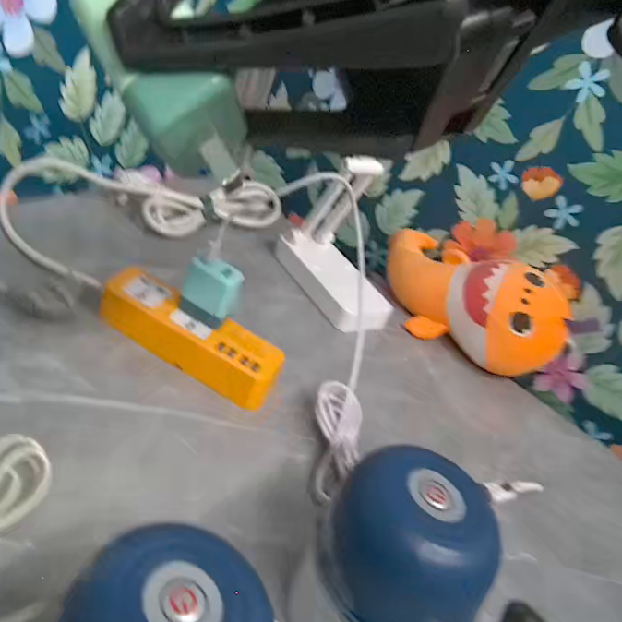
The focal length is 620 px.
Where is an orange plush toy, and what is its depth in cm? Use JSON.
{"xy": [498, 304], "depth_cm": 62.3}
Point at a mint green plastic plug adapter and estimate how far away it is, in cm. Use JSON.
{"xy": [185, 107], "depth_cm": 15.1}
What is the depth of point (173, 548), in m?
0.239
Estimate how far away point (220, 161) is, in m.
0.165
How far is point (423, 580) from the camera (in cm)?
28.5
